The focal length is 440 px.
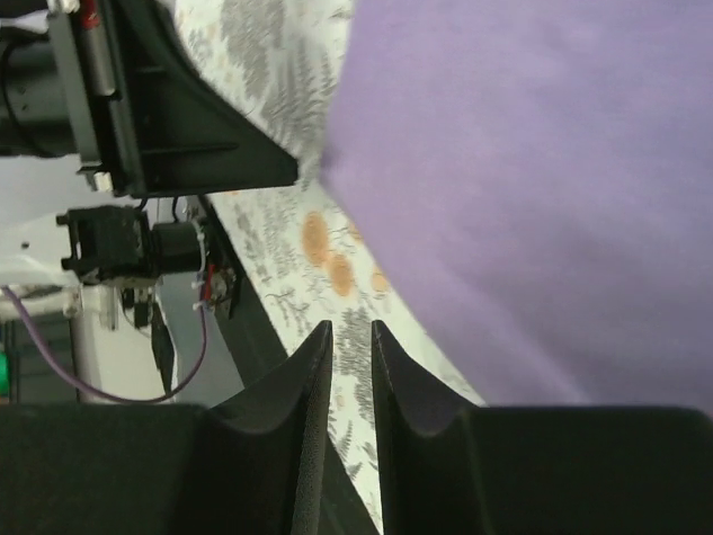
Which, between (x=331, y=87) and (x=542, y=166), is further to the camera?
(x=331, y=87)

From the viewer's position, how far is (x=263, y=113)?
1.241ft

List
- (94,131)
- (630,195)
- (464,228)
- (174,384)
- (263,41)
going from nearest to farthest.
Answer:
(630,195) < (464,228) < (94,131) < (263,41) < (174,384)

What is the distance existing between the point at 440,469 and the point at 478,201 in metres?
0.15

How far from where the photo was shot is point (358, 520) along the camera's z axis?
30.7 centimetres

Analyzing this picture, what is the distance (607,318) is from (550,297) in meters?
0.02

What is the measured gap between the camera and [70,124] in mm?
221

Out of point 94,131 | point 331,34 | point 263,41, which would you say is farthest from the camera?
point 263,41

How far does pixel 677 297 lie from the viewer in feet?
0.41

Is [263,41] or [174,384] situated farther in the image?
[174,384]

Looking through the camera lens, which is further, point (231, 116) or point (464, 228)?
point (231, 116)

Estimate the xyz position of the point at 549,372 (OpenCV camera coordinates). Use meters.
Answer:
(0.071, 0.038, 0.161)

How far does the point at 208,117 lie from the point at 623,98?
0.19 metres

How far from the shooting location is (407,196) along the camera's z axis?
0.22m

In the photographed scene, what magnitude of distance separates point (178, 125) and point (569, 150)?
0.612ft

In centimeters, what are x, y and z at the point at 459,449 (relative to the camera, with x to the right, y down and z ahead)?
(0.8, 1.4, 3.4)

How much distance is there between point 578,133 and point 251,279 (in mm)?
345

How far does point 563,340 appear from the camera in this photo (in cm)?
15.6

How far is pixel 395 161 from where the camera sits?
226 millimetres

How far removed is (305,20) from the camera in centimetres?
30.4

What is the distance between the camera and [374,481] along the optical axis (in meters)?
0.29

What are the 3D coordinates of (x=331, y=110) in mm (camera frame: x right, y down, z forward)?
(-15, -94, 267)

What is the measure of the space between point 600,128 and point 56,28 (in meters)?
0.23
